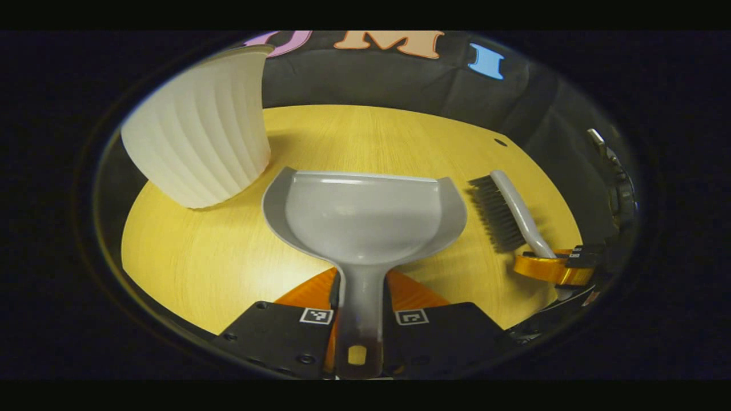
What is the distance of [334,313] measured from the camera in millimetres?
72

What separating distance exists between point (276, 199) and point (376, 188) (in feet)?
0.359

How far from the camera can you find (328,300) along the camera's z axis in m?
0.090

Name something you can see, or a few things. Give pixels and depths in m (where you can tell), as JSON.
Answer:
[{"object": "white ribbed garbage bin", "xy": [200, 128]}, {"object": "dustpan", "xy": [365, 220], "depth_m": 0.184}]

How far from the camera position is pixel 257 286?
133 millimetres

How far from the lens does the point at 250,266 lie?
0.145 m

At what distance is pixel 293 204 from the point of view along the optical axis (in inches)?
7.36

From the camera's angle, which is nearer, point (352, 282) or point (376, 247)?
point (352, 282)

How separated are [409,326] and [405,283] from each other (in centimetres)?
5.1

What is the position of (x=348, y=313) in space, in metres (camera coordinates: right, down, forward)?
(-0.013, 0.073, 0.098)

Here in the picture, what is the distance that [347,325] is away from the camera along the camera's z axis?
0.091 m

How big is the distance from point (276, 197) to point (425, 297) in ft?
0.556

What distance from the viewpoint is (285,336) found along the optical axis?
1.98 inches

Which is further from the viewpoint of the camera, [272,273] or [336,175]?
[336,175]

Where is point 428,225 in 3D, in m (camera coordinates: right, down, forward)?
(0.060, 0.018, 0.182)

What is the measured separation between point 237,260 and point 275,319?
4.93 inches

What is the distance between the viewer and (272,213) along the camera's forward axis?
0.158 metres
